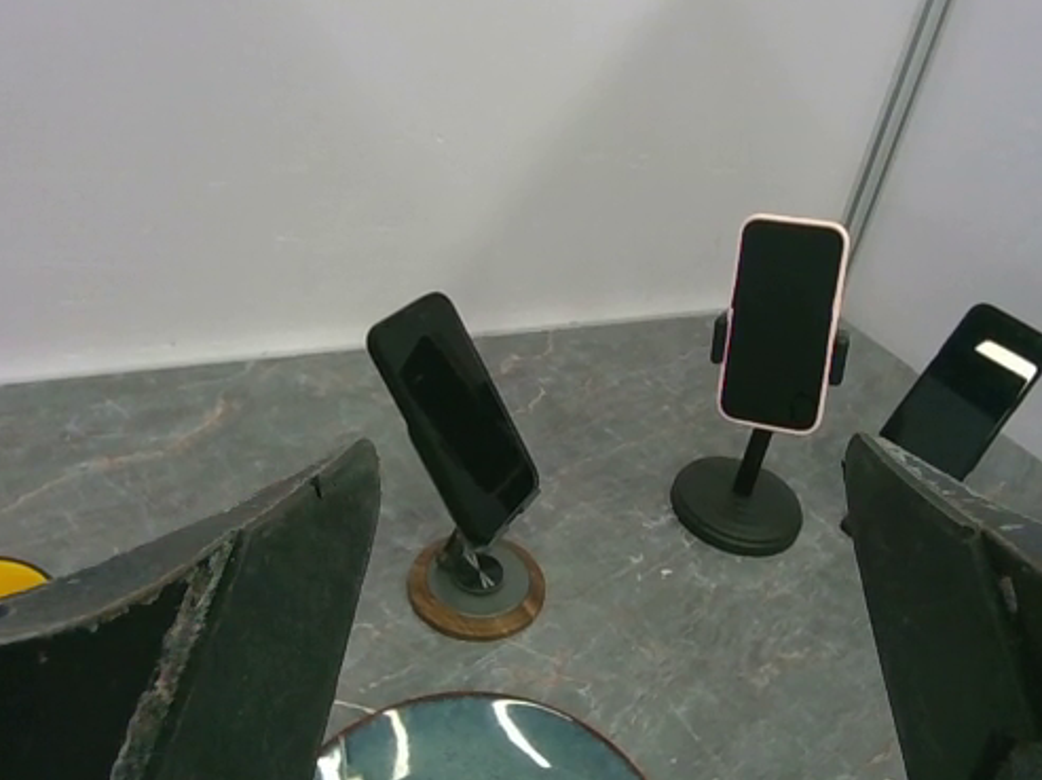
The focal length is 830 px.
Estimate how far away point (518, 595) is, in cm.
56.4
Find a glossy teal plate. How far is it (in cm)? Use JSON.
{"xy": [485, 776], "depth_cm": 44.4}
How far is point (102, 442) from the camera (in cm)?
61.5
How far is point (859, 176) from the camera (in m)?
1.086
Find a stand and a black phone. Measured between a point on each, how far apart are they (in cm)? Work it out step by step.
Stand: at (474, 595), depth ~ 55.4 cm
Black phone: at (470, 447), depth ~ 51.5 cm
Gap across the image ~ 10.3 cm
Depth gap = 55.4 - 51.5 = 3.9 cm
Distance = sqrt(gap across the image**2 + depth gap**2) = sqrt(10.3**2 + 3.9**2) = 11.0 cm
